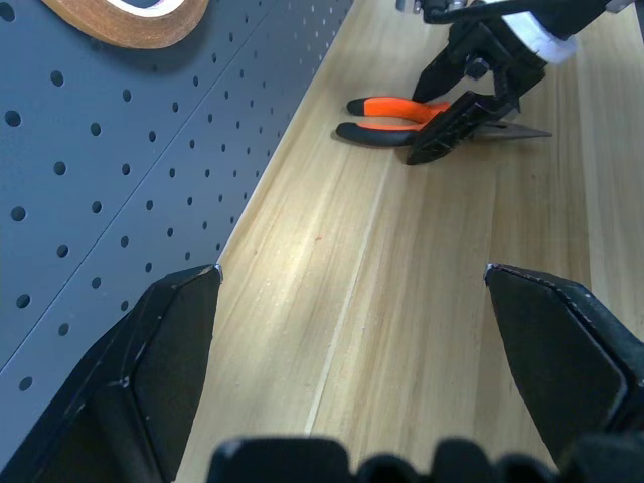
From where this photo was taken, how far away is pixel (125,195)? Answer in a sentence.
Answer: The depth of pixel (125,195) is 19.5 centimeters.
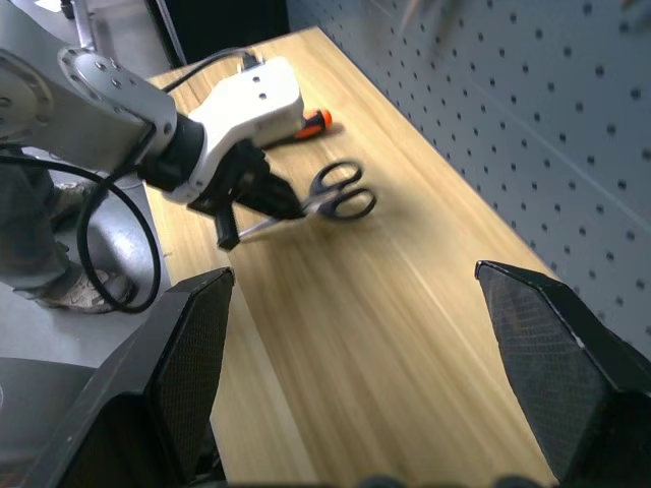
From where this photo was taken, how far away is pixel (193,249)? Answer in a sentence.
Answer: The depth of pixel (193,249) is 38.7 centimeters.
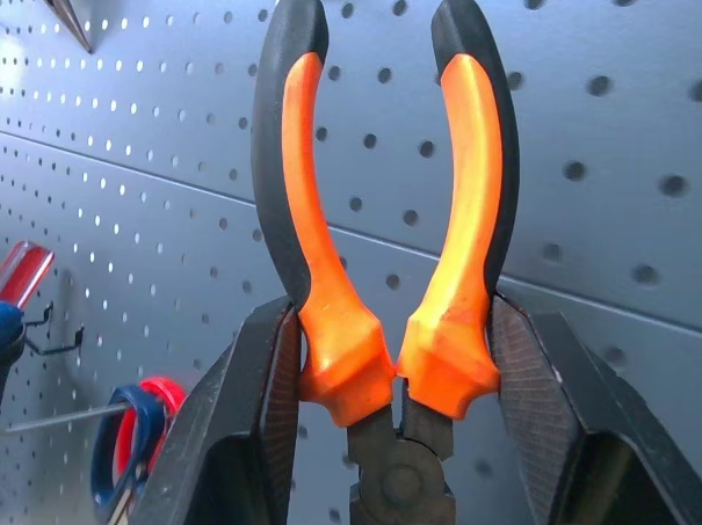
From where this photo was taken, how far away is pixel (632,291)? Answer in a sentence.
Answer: The depth of pixel (632,291) is 13.4 centimeters.
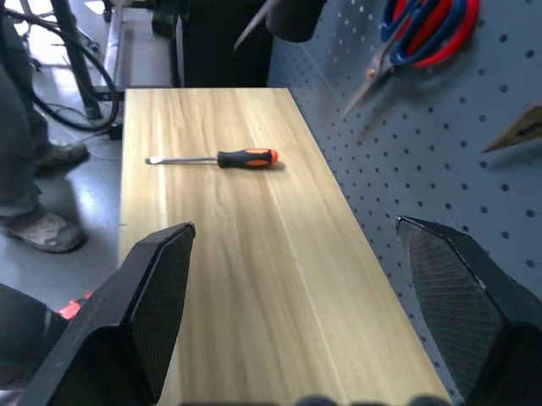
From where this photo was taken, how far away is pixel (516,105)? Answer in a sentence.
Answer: The depth of pixel (516,105) is 22.0 centimeters.
